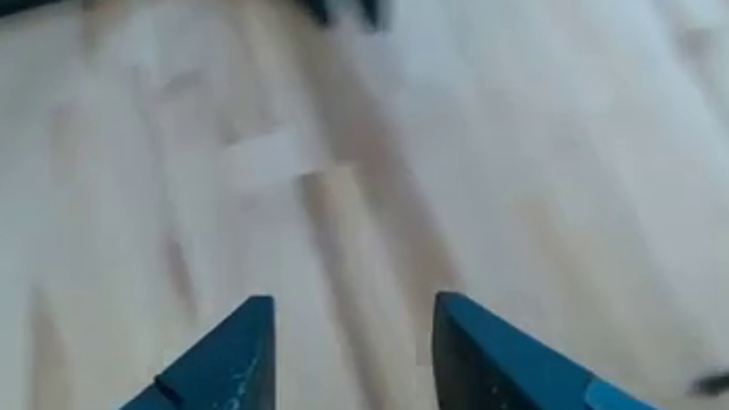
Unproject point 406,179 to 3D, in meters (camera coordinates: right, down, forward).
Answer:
(0.029, -0.018, 0.501)

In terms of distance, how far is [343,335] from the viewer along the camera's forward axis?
45.3 centimetres

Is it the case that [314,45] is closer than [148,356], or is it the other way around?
[148,356]

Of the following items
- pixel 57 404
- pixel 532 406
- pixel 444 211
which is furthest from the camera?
pixel 444 211

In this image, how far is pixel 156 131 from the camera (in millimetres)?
512

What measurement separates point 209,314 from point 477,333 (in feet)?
1.28

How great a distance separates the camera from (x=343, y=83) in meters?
0.53

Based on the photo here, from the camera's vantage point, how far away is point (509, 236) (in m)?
0.48

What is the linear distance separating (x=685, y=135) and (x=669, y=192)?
0.164 ft

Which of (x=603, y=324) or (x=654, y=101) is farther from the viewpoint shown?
(x=654, y=101)

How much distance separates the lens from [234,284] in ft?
1.53

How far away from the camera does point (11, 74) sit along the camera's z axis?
0.53 meters

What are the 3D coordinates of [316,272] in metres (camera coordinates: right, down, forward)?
(-0.034, 0.047, 0.470)

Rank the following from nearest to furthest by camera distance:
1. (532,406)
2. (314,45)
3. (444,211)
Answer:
(532,406) → (444,211) → (314,45)

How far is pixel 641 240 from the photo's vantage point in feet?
1.60

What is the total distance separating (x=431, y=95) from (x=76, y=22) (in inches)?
11.94

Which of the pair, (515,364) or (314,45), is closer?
(515,364)

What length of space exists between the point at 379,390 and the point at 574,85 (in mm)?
276

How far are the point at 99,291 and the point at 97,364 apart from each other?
5.1cm

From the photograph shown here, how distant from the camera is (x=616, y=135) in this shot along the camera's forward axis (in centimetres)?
52.0

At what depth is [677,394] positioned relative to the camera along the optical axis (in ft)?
1.46

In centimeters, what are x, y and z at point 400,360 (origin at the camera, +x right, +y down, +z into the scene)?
(2.2, 10.1, 44.8)

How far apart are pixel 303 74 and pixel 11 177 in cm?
23.9
